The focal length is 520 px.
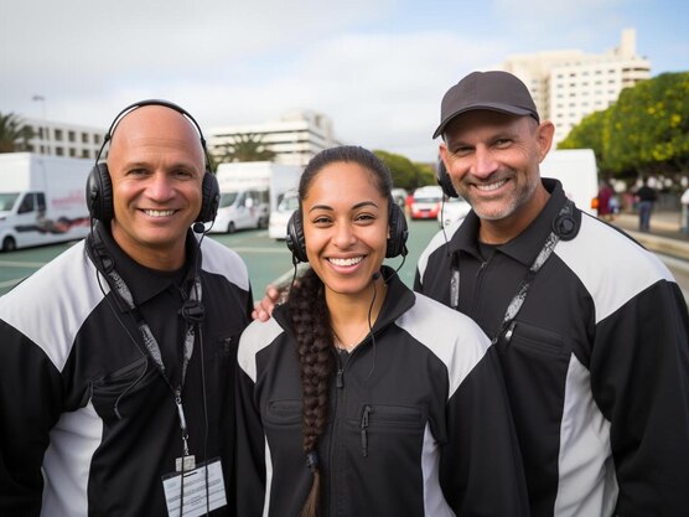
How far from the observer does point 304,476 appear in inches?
69.0

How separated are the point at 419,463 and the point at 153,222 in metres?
1.32

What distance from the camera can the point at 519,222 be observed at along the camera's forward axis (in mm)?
2147

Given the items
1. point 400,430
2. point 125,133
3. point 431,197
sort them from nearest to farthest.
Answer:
point 400,430, point 125,133, point 431,197

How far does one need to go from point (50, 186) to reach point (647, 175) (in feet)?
132

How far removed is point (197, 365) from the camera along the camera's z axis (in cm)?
204

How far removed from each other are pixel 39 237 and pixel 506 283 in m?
19.7

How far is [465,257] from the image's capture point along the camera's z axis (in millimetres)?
2278

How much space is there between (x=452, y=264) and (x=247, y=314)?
994 mm

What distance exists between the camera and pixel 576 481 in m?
1.95

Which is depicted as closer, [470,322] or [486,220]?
[470,322]

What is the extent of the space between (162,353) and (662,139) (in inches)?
1250

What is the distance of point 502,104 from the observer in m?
1.98

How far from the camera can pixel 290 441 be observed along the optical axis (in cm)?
179

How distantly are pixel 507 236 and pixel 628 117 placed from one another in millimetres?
32534

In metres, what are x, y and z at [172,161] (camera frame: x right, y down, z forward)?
(-0.68, -0.38, 2.04)

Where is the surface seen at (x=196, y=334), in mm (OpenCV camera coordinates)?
(-597, 305, 2075)

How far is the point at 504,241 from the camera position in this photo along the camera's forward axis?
2171mm

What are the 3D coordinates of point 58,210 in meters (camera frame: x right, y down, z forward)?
(-10.54, -1.78, 18.86)

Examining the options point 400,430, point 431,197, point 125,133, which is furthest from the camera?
point 431,197

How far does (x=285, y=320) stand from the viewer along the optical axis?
1.93m

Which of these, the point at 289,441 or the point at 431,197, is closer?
the point at 289,441

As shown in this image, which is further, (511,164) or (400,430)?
(511,164)
